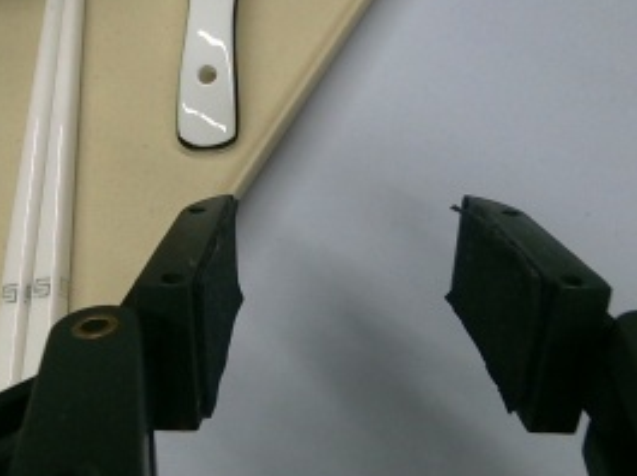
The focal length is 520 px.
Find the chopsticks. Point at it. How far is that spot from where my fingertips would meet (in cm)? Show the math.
Where the fingertips would meet: pixel (343, 258), depth: about 11.2 cm
Chopsticks: pixel (51, 109), depth: about 19.5 cm
Forward = object depth - fingertip depth = 19.5 - 11.2 = 8.3 cm
Right of the fingertips: about -10.3 cm
Down from the fingertips: about -5.0 cm
Straight-line distance = sqrt(forward^2 + right^2 + down^2) = sqrt(8.3^2 + (-10.3)^2 + (-5.0)^2) = 14.1 cm
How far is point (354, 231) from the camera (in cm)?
17.8
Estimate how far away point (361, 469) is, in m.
0.15
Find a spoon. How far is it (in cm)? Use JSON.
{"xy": [207, 51], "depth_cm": 19.4}
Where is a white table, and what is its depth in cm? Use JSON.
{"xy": [575, 75], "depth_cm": 19.4}
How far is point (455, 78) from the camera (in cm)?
19.5
